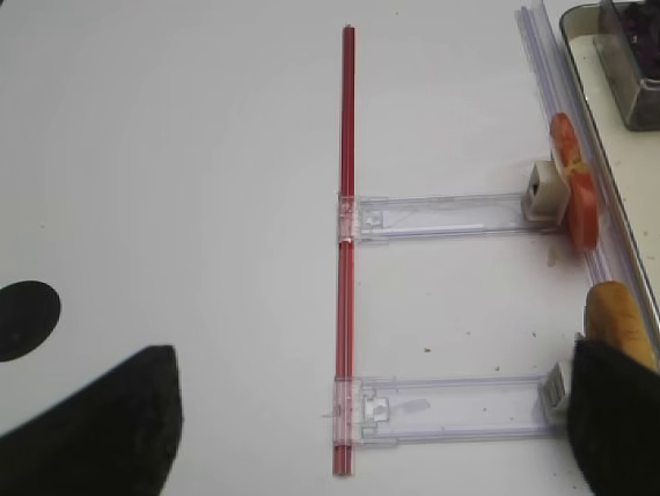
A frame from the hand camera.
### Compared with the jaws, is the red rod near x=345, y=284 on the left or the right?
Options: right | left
left

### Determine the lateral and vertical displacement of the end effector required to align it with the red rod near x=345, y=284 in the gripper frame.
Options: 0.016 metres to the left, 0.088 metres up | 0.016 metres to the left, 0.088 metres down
0.016 metres to the left, 0.088 metres down

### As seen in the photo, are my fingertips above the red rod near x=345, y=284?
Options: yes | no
no

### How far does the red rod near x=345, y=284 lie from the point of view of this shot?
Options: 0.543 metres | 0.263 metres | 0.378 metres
0.378 metres

